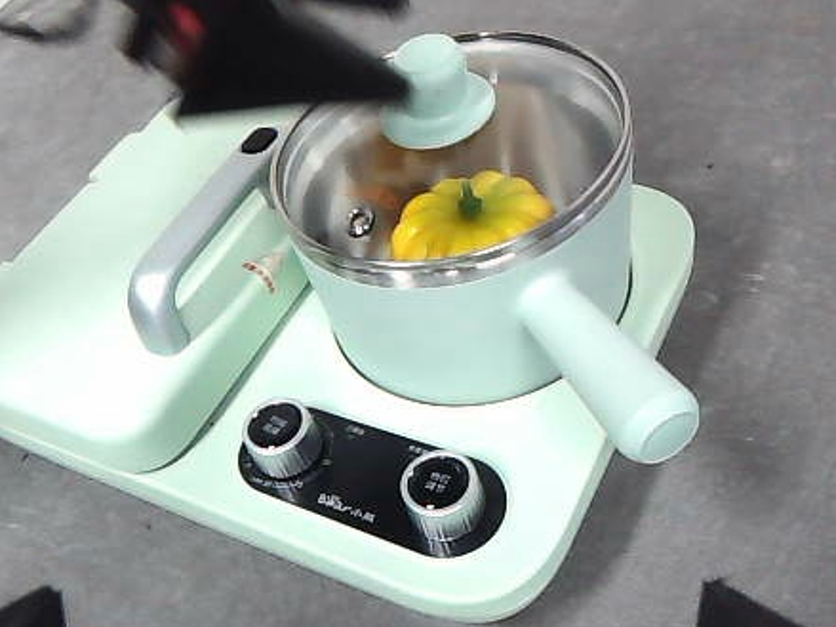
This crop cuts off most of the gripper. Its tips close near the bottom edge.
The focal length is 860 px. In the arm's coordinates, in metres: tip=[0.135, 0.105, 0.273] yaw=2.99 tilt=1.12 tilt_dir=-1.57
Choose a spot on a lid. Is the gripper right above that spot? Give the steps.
Lid: at (557, 132)
Going straight down, the gripper lands: below the picture
Gap right in the picture ~ 0.048 m
Gap up in the picture ~ 0.292 m
Picture right, in the arm's axes = (cos(yaw), sin(yaw)) = (cos(2.99), sin(2.99)) = (-0.989, 0.151)
Picture up, in the arm's axes = (-sin(yaw), cos(yaw)) = (-0.151, -0.989)
Move = gap right * picture right + gap up * picture up = 0.048 * (-0.989, 0.151) + 0.292 * (-0.151, -0.989) = (-0.092, -0.282) m
New position = tip + move = (0.135, 0.105) + (-0.092, -0.282) = (0.043, -0.177) m
Distance to move = sqrt((-0.092)**2 + (-0.282)**2) = 0.297 m
Lined up (within 0.02 m)? 0.297 >= 0.02, so no
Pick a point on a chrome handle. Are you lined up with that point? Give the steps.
Chrome handle: at (162, 332)
Going straight down, the gripper lands: below the picture
Gap right in the picture ~ -0.150 m
Gap up in the picture ~ 0.237 m
Picture right, in the arm's axes = (cos(yaw), sin(yaw)) = (cos(2.99), sin(2.99)) = (-0.989, 0.151)
Picture up, in the arm's axes = (-sin(yaw), cos(yaw)) = (-0.151, -0.989)
Move = gap right * picture right + gap up * picture up = -0.150 * (-0.989, 0.151) + 0.237 * (-0.151, -0.989) = (0.113, -0.257) m
New position = tip + move = (0.135, 0.105) + (0.113, -0.257) = (0.248, -0.152) m
Distance to move = sqrt(0.113**2 + (-0.257)**2) = 0.281 m
Lined up (within 0.02 m)? 0.281 >= 0.02, so no
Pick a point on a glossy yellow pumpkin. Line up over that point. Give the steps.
Glossy yellow pumpkin: at (467, 214)
Going straight down, the gripper lands: below the picture
Gap right in the picture ~ 0.001 m
Gap up in the picture ~ 0.267 m
Picture right, in the arm's axes = (cos(yaw), sin(yaw)) = (cos(2.99), sin(2.99)) = (-0.989, 0.151)
Picture up, in the arm's axes = (-sin(yaw), cos(yaw)) = (-0.151, -0.989)
Move = gap right * picture right + gap up * picture up = 0.001 * (-0.989, 0.151) + 0.267 * (-0.151, -0.989) = (-0.041, -0.264) m
New position = tip + move = (0.135, 0.105) + (-0.041, -0.264) = (0.094, -0.159) m
Distance to move = sqrt((-0.041)**2 + (-0.264)**2) = 0.267 m
Lined up before moving (within 0.02 m)? 0.267 >= 0.02, so no
